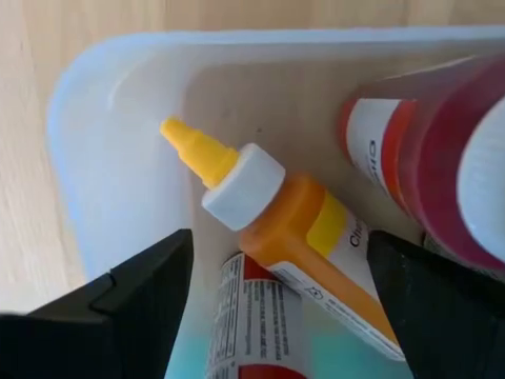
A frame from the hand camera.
In the gripper's camera frame, the direction toward the red bottle at x=443, y=137 is up.
Measured against the claw, the red bottle at x=443, y=137 lies right.
The up/down move of the end effector in its own frame that lines it up with the orange squeeze bottle at x=284, y=220 is 1.4cm up.
